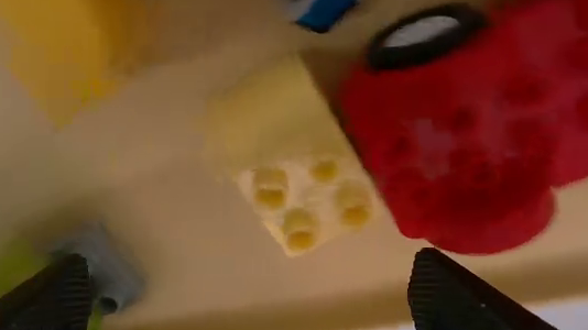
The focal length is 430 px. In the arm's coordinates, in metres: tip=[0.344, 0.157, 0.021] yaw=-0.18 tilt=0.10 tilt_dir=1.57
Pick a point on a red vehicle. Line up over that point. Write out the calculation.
Red vehicle: pixel (471, 128)
Spot straight below the gripper: (253, 208)
Gap right in the image ≈ 0.052 m
Gap up in the image ≈ 0.028 m
Image right, in the arm's axes = (cos(yaw), sin(yaw)) = (cos(-0.18), sin(-0.18)) = (0.984, -0.179)
Image up, in the arm's axes = (-sin(yaw), cos(yaw)) = (0.179, 0.984)
Move = gap right · image right + gap up · image up = 0.052 · (0.984, -0.179) + 0.028 · (0.179, 0.984) = (0.056, 0.018) m
Target = tip + move = (0.344, 0.157) + (0.056, 0.018) = (0.400, 0.175) m
Length of the move = √(0.056² + 0.018²) = 0.059 m
Already lined up (within 0.02 m)? 0.059 ≥ 0.02, so no
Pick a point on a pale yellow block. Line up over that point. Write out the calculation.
Pale yellow block: pixel (301, 171)
Spot straight below the gripper: (253, 208)
Gap right in the image ≈ 0.013 m
Gap up in the image ≈ 0.012 m
Image right, in the arm's axes = (cos(yaw), sin(yaw)) = (cos(-0.18), sin(-0.18)) = (0.984, -0.179)
Image up, in the arm's axes = (-sin(yaw), cos(yaw)) = (0.179, 0.984)
Move = gap right · image right + gap up · image up = 0.013 · (0.984, -0.179) + 0.012 · (0.179, 0.984) = (0.015, 0.009) m
Target = tip + move = (0.344, 0.157) + (0.015, 0.009) = (0.359, 0.166) m
Length of the move = √(0.015² + 0.009²) = 0.017 m
Already lined up (within 0.02 m)? 0.017 < 0.02, so yes
